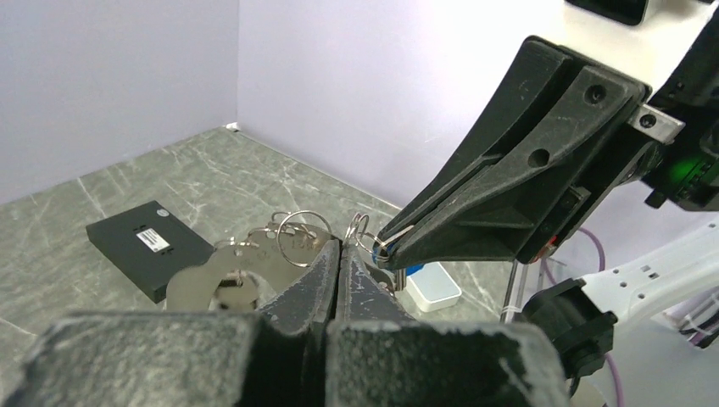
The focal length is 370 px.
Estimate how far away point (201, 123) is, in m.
0.809
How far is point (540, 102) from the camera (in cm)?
16.7
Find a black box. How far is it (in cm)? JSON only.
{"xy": [151, 245], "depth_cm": 49.5}
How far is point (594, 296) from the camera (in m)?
0.391
